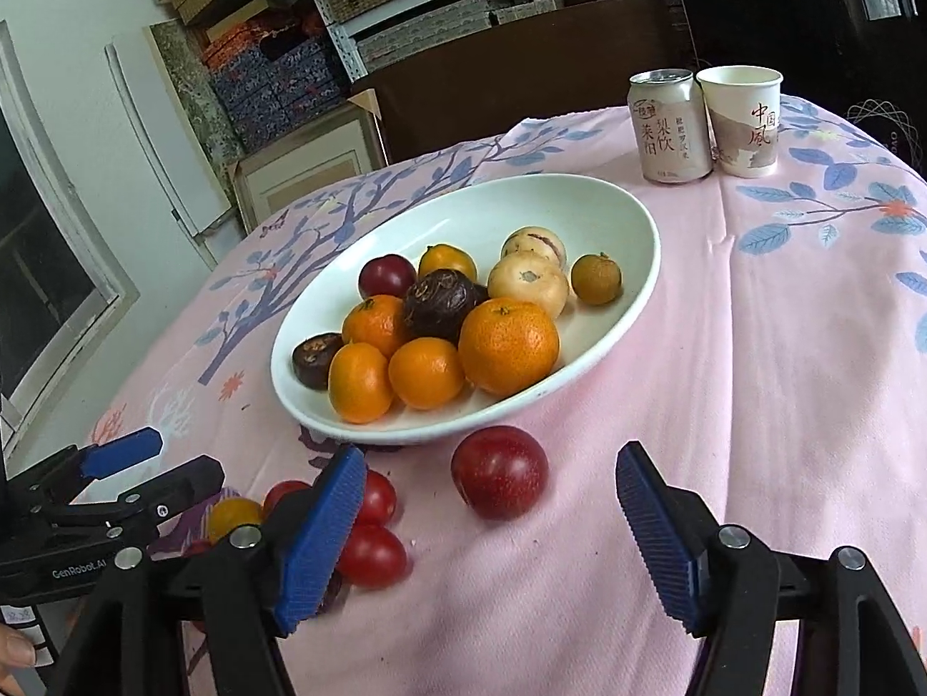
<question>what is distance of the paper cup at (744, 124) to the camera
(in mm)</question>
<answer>Roughly 267 mm from the viewpoint.</answer>
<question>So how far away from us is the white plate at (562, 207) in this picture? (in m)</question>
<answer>0.31 m or so.</answer>
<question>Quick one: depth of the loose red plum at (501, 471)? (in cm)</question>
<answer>The loose red plum at (501, 471) sits about 16 cm away.</answer>
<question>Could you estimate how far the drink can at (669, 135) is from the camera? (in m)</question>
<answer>The camera is 0.30 m from the drink can at (669, 135).</answer>
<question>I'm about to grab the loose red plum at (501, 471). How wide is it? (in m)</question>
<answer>Something like 0.04 m.</answer>
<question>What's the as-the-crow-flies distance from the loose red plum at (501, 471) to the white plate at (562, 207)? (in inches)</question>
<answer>It comes to 9 in.</answer>
